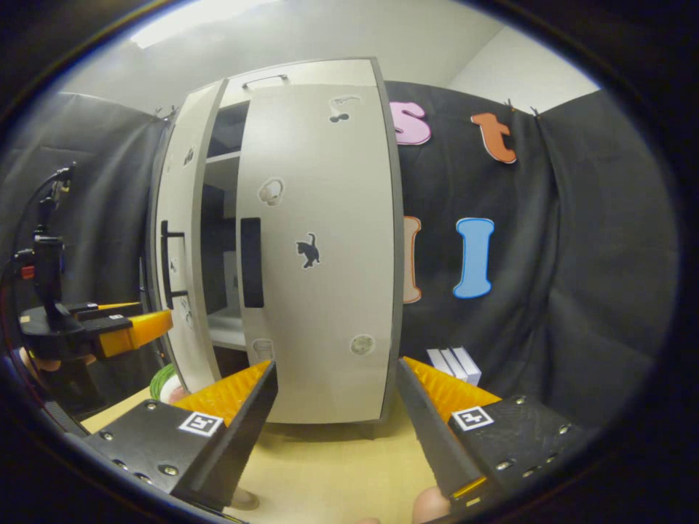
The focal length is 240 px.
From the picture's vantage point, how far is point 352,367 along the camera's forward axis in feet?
1.265

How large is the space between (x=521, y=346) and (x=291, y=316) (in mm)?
926

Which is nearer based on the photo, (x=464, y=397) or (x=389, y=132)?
(x=464, y=397)

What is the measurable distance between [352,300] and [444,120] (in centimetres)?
79.7

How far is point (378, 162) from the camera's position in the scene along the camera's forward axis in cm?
36.0

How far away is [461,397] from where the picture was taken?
0.089m

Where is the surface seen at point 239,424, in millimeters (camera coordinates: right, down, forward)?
(-45, 79, 68)

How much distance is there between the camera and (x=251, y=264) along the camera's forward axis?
0.355 m

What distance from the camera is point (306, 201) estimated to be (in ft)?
1.170

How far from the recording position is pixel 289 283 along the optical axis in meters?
0.365

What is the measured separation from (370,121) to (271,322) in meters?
0.447

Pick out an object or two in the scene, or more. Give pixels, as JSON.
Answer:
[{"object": "table", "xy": [331, 466]}]

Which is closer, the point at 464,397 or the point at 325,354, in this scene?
the point at 464,397

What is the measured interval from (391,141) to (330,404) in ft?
1.905

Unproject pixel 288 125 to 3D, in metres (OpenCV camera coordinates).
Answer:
(-0.104, -0.283, 0.345)

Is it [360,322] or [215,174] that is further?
[215,174]

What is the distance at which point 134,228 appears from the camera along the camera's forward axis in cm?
56.7

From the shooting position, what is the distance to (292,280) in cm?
36.5
